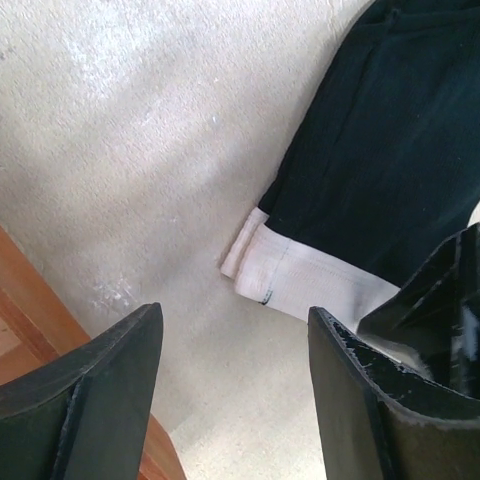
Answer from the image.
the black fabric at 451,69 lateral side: Right
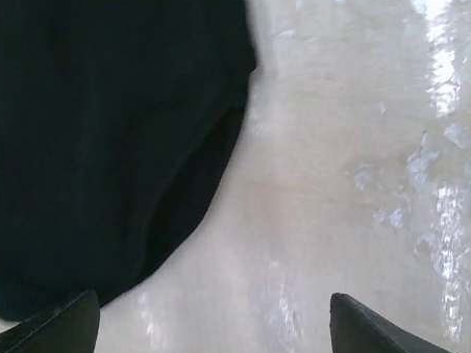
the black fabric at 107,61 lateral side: Left
